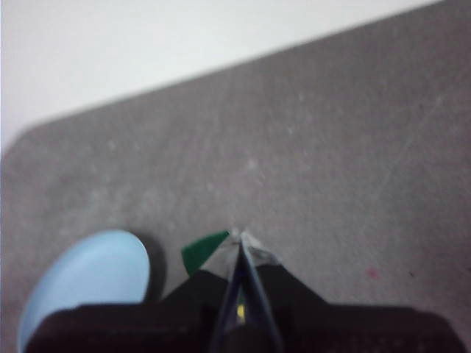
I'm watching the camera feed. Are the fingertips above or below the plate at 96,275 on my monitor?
In the image, the fingertips are above the plate at 96,275.
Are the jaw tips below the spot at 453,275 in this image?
No.
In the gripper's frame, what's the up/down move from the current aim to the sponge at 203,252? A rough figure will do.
Viewed through the wrist-mounted camera, the sponge at 203,252 is displaced vertically from the gripper's boresight by 0.18 metres down.
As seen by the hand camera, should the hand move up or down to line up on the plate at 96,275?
Judging by the wrist camera, the tool tip reaches alignment with the plate at 96,275 by moving down.
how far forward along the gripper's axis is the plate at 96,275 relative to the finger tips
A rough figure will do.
Moving straight along its axis, the tool tip reaches the level of the plate at 96,275 after 0.29 metres.
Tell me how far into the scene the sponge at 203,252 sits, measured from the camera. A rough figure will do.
The camera is separated from the sponge at 203,252 by 0.43 metres.
